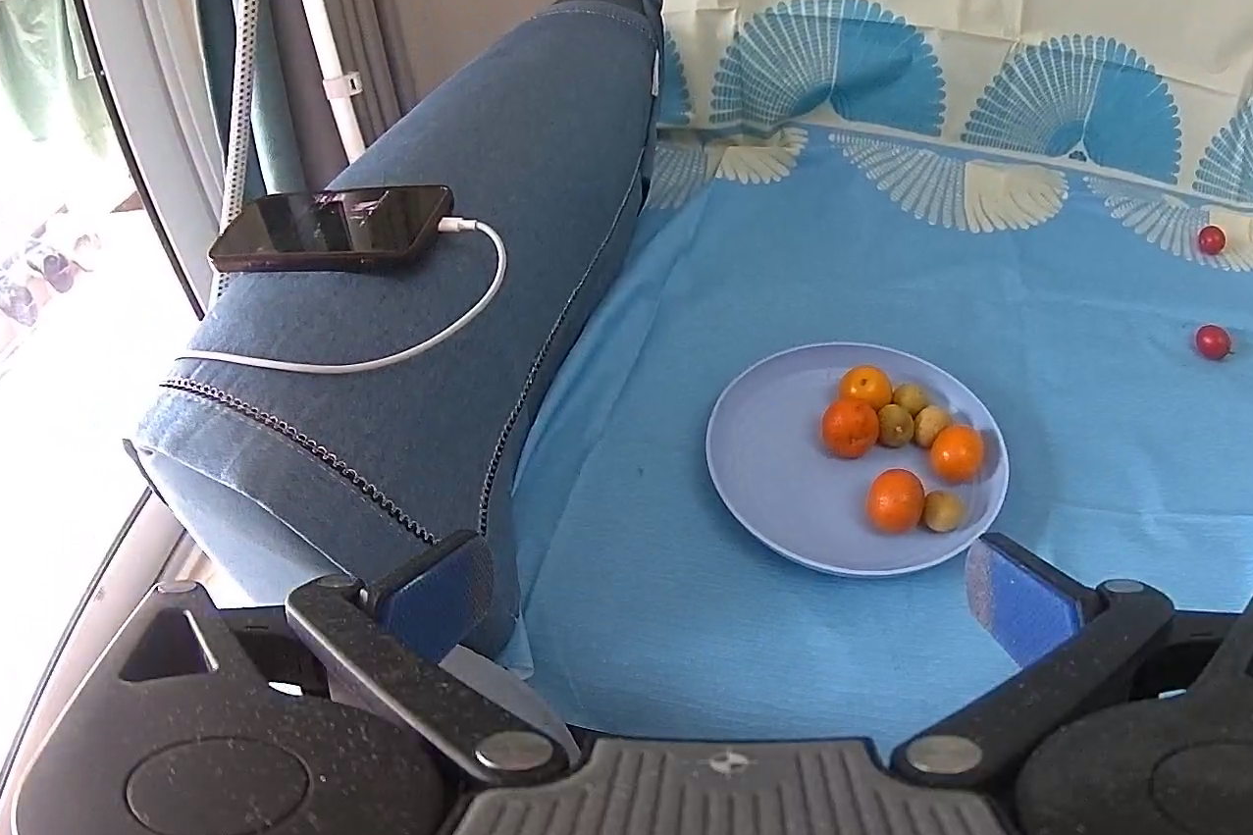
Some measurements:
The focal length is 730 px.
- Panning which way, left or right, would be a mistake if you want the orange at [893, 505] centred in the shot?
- Left
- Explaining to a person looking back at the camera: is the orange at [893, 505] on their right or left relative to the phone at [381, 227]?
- Left
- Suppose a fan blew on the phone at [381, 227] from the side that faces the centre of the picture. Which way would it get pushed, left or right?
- Left
